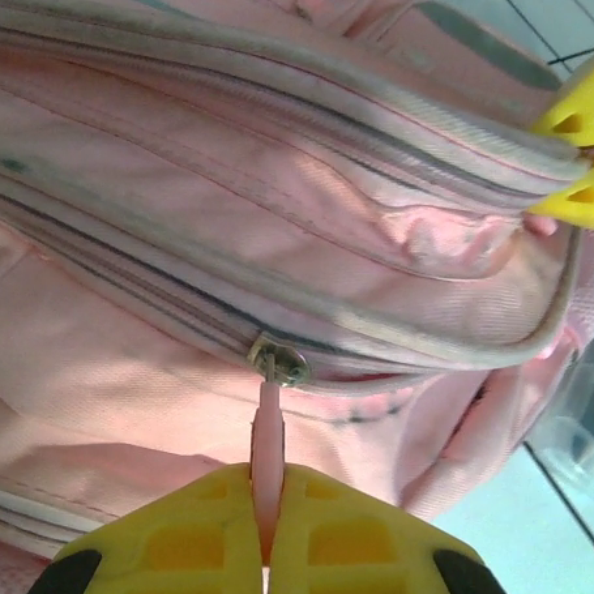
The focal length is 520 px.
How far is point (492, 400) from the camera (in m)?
0.184
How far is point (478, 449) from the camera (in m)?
0.161
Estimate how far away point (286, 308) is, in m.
0.115
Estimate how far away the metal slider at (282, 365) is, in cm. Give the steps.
Real size ≈ 1.5 cm
Edge pixels: (251, 348), (308, 379)
Size in the image = √((308 - 251)² + (379 - 348)²) = 65 px
Distance from the camera = focal length · real size / size in the image = 520 · 1.5 / 65 = 12.0 cm
